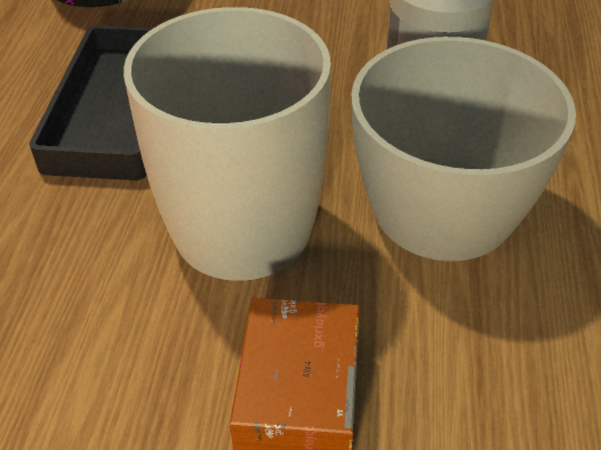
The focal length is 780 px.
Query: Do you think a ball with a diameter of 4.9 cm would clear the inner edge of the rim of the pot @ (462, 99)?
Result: yes
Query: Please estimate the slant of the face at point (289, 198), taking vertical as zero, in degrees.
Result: 3
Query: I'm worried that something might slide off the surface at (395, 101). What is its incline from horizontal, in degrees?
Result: 80
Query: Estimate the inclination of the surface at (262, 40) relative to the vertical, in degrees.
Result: 0
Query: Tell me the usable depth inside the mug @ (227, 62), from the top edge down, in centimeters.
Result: 10.2
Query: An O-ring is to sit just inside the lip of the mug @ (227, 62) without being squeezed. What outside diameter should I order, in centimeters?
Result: 8.6
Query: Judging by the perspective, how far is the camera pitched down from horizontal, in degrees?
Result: 47
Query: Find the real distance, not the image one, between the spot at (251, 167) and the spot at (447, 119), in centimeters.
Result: 15.8
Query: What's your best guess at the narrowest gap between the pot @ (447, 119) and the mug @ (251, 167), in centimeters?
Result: 1.2
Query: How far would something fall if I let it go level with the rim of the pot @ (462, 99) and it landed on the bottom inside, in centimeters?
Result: 7.3
